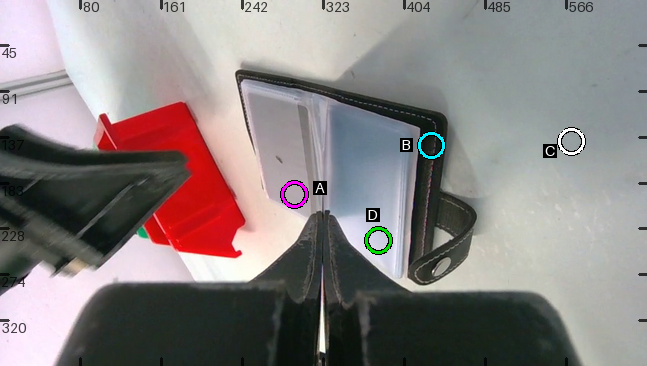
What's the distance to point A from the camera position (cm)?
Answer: ~22.7 centimeters.
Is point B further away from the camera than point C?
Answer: Yes.
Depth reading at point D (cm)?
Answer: ~18.4 centimeters.
